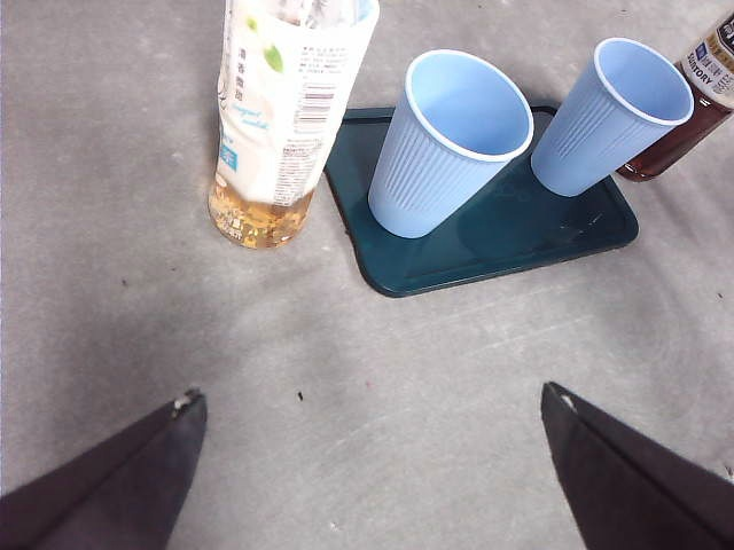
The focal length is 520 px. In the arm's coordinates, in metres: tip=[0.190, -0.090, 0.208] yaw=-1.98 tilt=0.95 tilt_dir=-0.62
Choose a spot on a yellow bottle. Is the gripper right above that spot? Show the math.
Yellow bottle: at (281, 115)
Spot straight below the gripper: (277, 518)
Gap right in the image: about -0.030 m
Gap up in the image: about 0.156 m
Image right, in the arm's axes = (cos(yaw), sin(yaw)) = (cos(-1.98), sin(-1.98)) = (-0.398, -0.917)
Image up, in the arm's axes = (-sin(yaw), cos(yaw)) = (0.917, -0.398)
Move = gap right * image right + gap up * image up = -0.030 * (-0.398, -0.917) + 0.156 * (0.917, -0.398) = (0.155, -0.035) m
Target = tip + move = (0.190, -0.090) + (0.155, -0.035) = (0.345, -0.125) m
Length of the move = sqrt(0.155^2 + (-0.035)^2) = 0.159 m
Lined up (within 0.02 m)? 0.159 >= 0.02, so no
